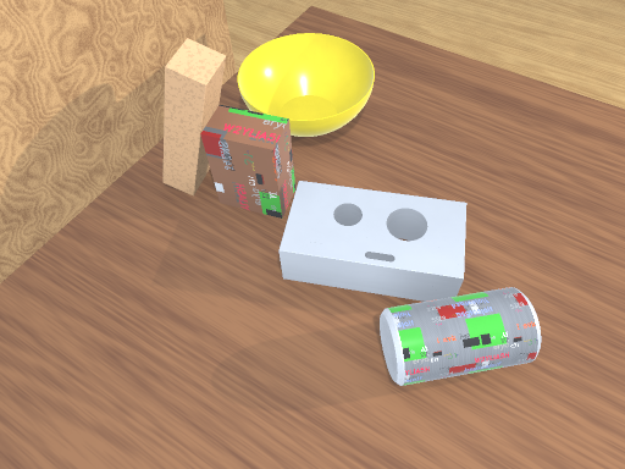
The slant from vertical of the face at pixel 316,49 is 22 degrees.
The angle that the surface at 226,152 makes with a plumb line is 0 degrees.
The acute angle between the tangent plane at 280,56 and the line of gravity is 25 degrees.
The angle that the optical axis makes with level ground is 55 degrees.
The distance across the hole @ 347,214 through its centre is 1.1 inches.
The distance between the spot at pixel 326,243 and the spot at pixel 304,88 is 11.1 inches.
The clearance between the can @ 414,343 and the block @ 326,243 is 0.4 inches.
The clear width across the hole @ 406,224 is 1.5 inches.
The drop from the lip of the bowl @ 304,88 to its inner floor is 2.5 inches.
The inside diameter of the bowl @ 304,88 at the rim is 6.3 inches.
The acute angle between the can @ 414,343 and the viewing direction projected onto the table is 83 degrees.
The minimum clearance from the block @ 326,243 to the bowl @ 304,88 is 2.9 inches.
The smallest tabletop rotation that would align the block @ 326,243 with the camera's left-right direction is 11 degrees.
